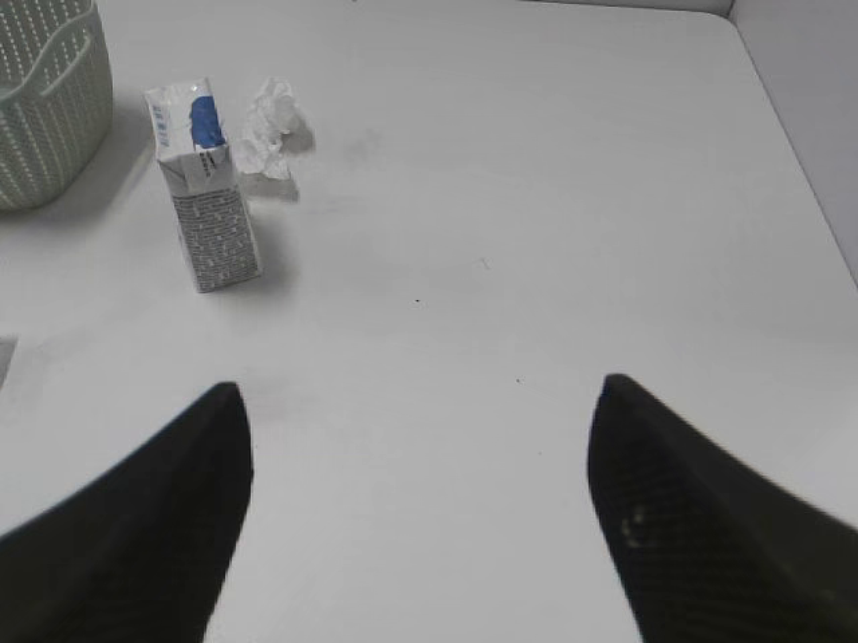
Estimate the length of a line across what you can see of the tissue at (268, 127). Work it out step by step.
Physical size: about 3.4 cm
Opposite edges: (244, 122), (291, 132)
Apparent size = sqrt((291 - 244)^2 + (132 - 122)^2) = 48 px
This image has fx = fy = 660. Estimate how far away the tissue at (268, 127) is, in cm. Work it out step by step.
Depth = focal length * physical size / apparent size = 660 * 3.4 / 48 = 46.8 cm
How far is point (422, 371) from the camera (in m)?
0.373
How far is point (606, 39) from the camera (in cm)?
59.2
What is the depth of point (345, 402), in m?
0.359
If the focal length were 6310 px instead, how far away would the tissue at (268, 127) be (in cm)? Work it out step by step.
Depth = focal length * physical size / apparent size = 6310 * 3.4 / 48 = 447.0 cm
